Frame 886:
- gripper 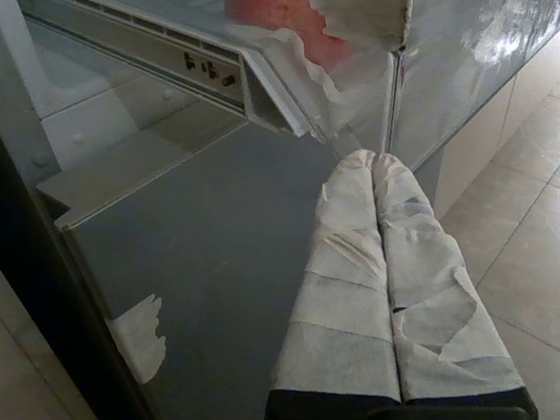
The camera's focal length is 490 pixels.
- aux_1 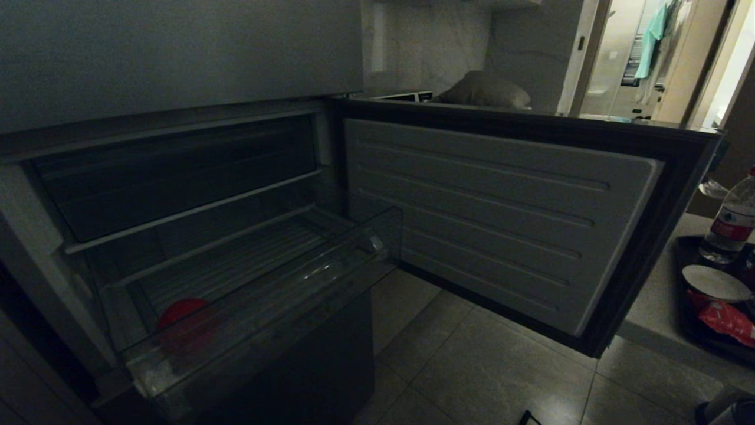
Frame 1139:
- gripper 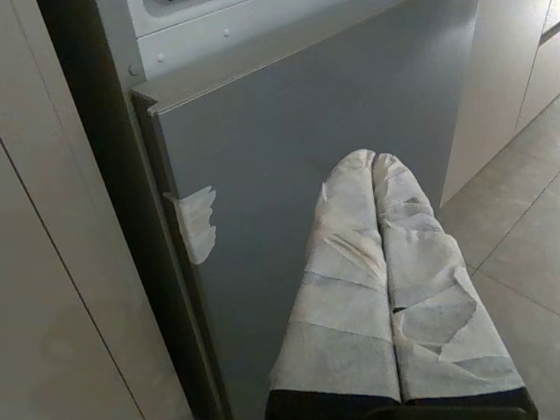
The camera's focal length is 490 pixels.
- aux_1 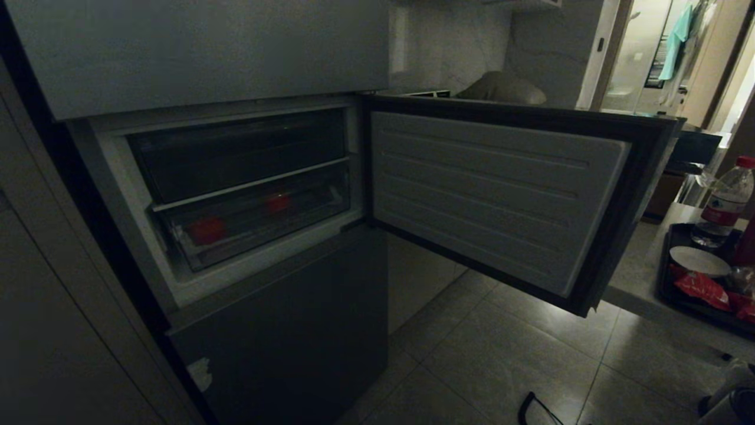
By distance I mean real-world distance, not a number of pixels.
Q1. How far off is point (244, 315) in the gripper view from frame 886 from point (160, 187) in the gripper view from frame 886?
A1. 20.7 cm

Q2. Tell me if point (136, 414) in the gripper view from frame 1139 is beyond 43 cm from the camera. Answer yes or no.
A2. yes

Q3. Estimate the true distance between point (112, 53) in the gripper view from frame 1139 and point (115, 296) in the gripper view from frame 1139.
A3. 31.4 cm

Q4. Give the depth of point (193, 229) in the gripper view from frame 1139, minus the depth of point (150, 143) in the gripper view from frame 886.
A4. 13.8 cm

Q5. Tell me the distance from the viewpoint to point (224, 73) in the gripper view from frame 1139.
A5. 48.4 cm

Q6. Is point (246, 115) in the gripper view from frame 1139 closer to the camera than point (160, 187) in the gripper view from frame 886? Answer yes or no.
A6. no

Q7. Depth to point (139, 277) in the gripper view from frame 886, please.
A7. 39.5 cm

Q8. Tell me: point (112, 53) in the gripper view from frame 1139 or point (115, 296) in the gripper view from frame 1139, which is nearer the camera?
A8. point (112, 53) in the gripper view from frame 1139

